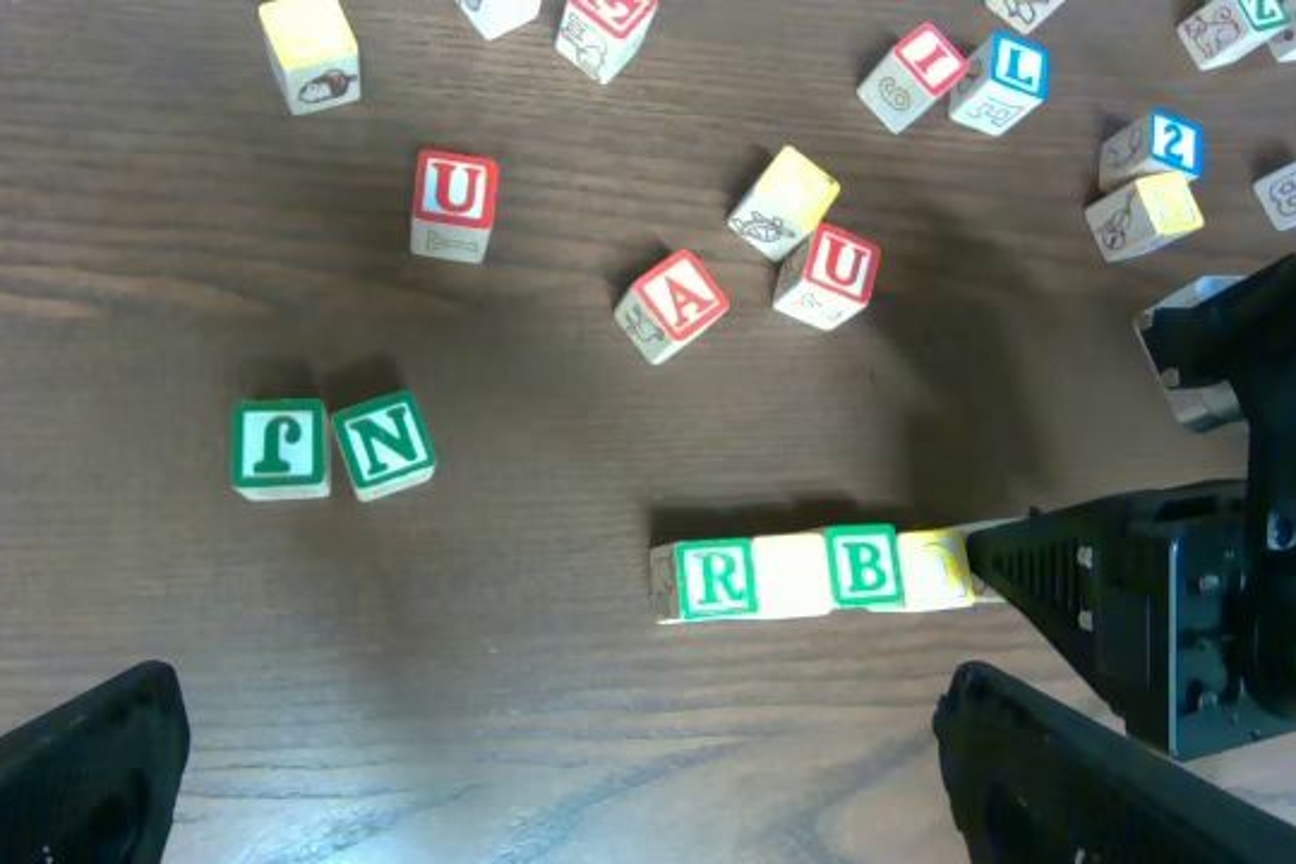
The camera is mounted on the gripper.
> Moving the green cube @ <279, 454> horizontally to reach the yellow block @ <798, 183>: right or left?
Right.
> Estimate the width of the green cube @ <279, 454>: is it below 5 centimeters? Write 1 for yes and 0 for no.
1
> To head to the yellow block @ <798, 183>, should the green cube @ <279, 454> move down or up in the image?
Up.
